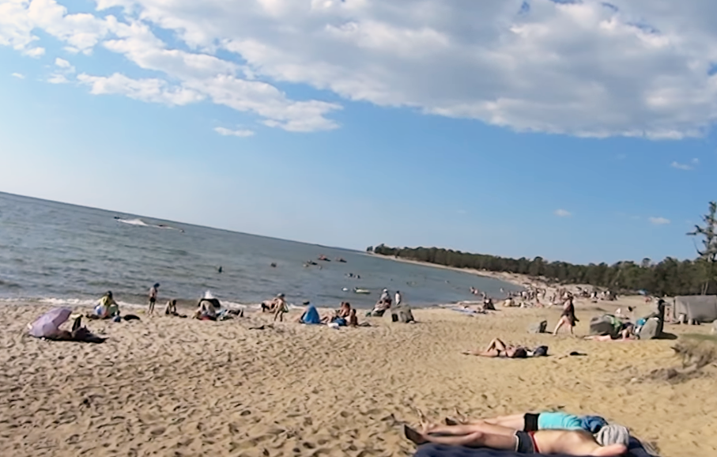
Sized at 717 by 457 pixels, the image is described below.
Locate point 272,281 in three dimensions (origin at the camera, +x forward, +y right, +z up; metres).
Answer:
(42.38, -6.10, -3.72)

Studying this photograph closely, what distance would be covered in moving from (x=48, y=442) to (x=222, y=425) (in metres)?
1.86

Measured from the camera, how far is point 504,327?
2443 cm

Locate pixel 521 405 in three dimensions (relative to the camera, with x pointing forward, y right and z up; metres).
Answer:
(9.11, 2.40, -2.61)

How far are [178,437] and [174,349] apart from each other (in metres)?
6.08

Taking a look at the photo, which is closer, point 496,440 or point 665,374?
point 496,440

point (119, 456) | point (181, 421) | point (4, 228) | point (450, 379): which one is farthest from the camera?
point (4, 228)

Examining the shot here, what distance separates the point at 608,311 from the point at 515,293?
2654 centimetres

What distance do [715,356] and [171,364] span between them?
901cm

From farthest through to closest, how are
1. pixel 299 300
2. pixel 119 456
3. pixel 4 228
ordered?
pixel 4 228
pixel 299 300
pixel 119 456

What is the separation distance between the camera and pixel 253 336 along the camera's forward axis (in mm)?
15212

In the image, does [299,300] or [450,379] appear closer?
[450,379]

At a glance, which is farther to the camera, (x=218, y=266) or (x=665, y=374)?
(x=218, y=266)

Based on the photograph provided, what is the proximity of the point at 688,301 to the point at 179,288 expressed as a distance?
22.0m

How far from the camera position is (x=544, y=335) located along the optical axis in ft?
66.4

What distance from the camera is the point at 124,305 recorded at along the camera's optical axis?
68.8 ft

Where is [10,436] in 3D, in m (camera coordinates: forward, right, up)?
(6.42, -3.79, -2.26)

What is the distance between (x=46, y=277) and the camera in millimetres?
25374

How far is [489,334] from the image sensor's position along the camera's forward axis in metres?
21.2

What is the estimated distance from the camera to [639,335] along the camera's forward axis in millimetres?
15507

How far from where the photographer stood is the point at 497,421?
21.9 feet

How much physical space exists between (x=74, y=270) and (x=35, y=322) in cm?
1880

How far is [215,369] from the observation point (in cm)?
1072
